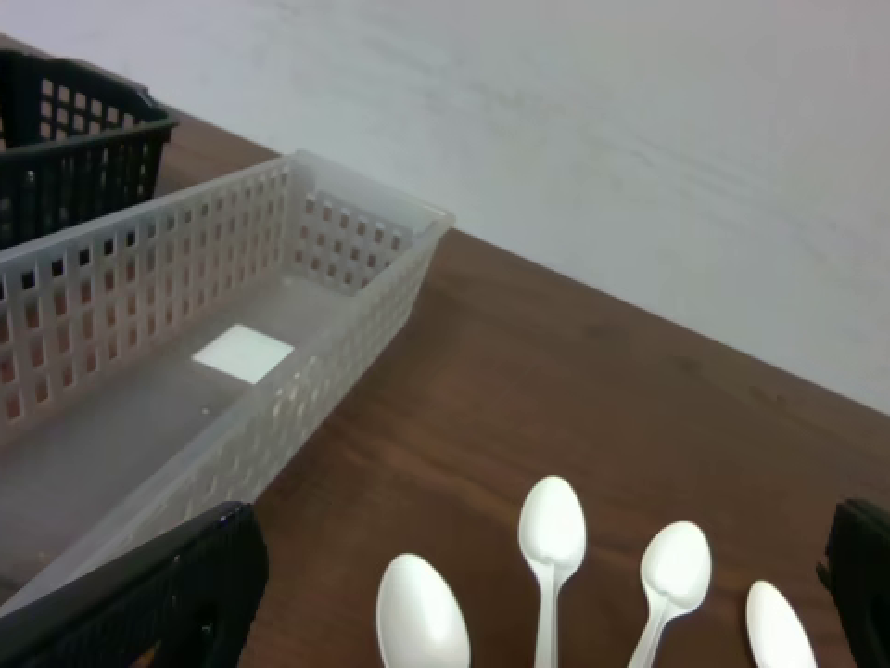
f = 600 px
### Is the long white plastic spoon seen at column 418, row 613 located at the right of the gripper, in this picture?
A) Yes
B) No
B

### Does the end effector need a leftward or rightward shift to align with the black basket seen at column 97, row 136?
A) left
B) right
A

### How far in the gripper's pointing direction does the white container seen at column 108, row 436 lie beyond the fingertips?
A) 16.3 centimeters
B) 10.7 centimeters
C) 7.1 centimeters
A

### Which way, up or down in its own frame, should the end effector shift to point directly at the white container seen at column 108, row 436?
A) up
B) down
B

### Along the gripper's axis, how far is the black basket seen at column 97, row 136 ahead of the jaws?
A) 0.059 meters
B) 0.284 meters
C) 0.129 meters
B

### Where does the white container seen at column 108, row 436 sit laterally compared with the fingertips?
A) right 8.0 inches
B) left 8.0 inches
B

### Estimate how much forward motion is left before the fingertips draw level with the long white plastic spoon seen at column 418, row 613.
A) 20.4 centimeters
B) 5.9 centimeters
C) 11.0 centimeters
C

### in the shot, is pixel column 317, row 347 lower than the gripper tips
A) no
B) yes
A

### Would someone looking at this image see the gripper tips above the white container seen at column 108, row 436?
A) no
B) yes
A

